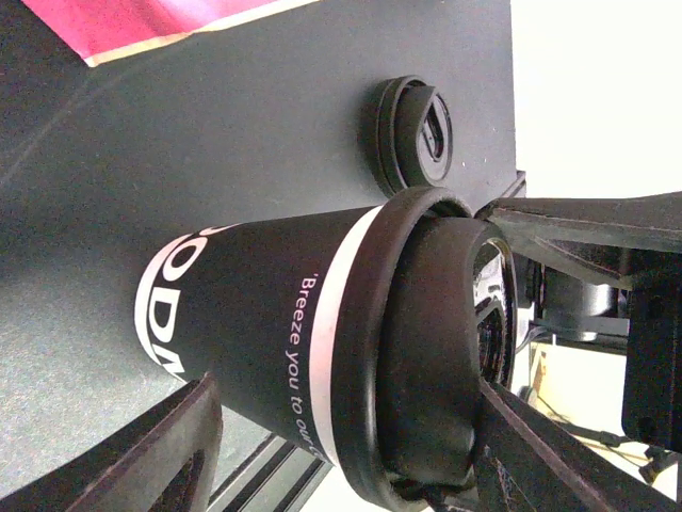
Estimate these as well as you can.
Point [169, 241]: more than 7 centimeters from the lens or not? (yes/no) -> Yes
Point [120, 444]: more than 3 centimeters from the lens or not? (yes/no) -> Yes
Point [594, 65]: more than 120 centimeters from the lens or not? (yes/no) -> No
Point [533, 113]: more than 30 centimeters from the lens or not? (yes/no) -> Yes
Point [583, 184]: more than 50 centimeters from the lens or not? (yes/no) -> Yes
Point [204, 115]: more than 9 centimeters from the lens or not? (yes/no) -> Yes
